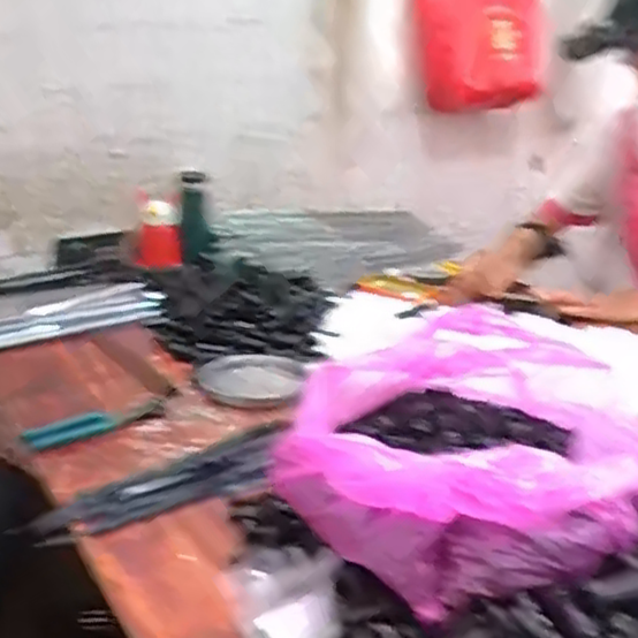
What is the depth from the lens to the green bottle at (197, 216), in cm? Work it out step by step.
Opposite edges: (187, 169), (196, 262)
Real span parallel to the image plane: about 18.6 cm
Span in pixels = sqrt((196 - 187)^2 + (262 - 169)^2) = 93 px
Focal length: about 820 px
Depth = focal length * real span / span in pixels = 820 * 18.6 / 93 = 164.0 cm
